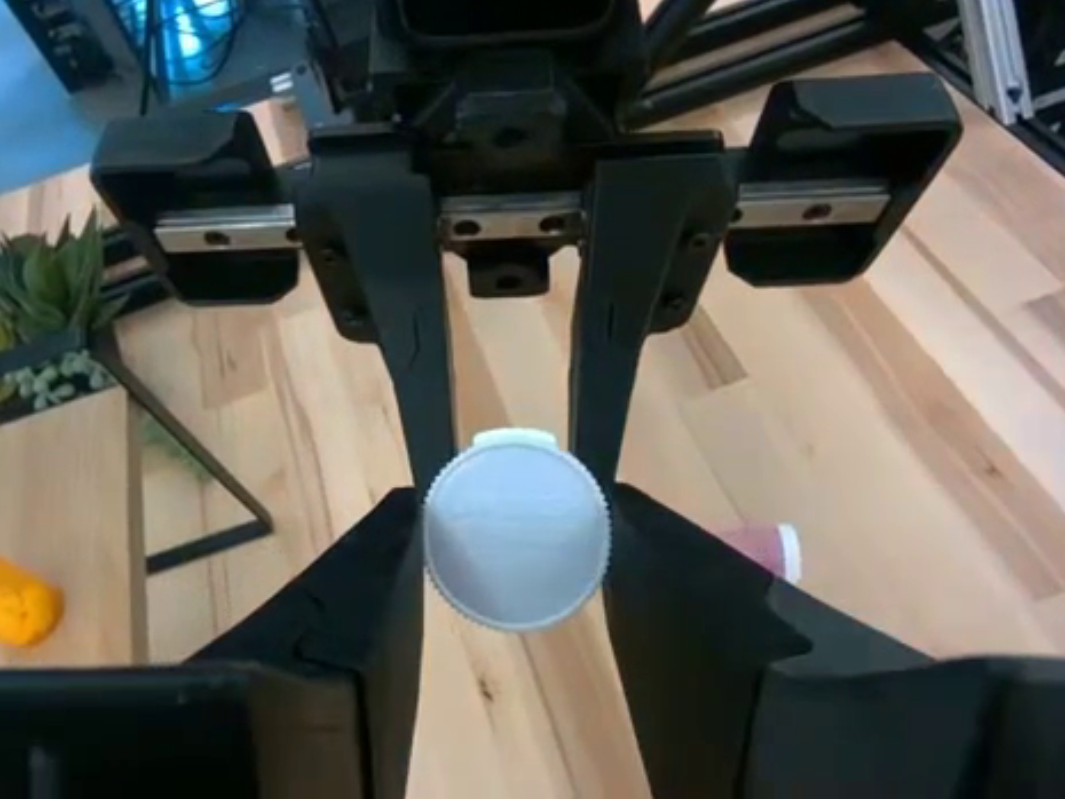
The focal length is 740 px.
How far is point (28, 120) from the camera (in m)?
2.229
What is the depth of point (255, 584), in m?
0.396
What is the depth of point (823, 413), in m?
0.387
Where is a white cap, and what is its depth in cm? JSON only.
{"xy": [514, 500], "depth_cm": 9.9}
